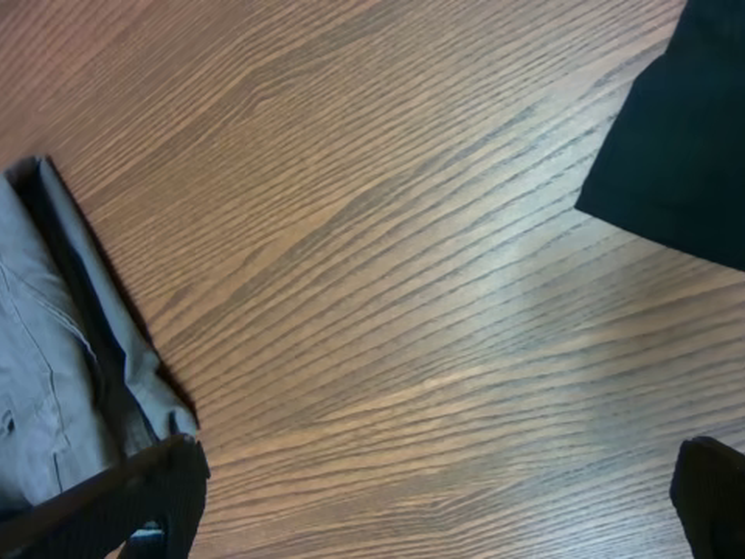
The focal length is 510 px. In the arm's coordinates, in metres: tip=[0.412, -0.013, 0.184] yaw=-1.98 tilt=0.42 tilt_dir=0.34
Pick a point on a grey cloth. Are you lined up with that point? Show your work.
Grey cloth: at (62, 402)
Spot straight below the gripper: (542, 298)
Gap right in the picture ≈ -0.377 m
Gap up in the picture ≈ -0.104 m
Picture right, in the arm's axes = (cos(yaw), sin(yaw)) = (cos(-1.98), sin(-1.98)) = (-0.398, -0.917)
Picture up, in the arm's axes = (-sin(yaw), cos(yaw)) = (0.917, -0.398)
Move = gap right * picture right + gap up * picture up = -0.377 * (-0.398, -0.917) + (-0.104) * (0.917, -0.398) = (0.055, 0.387) m
Target = tip + move = (0.412, -0.013) + (0.055, 0.387) = (0.467, 0.374) m
Distance to move = sqrt(0.055^2 + 0.387^2) = 0.391 m
Lined up (within 0.02 m)? 0.391 >= 0.02, so no
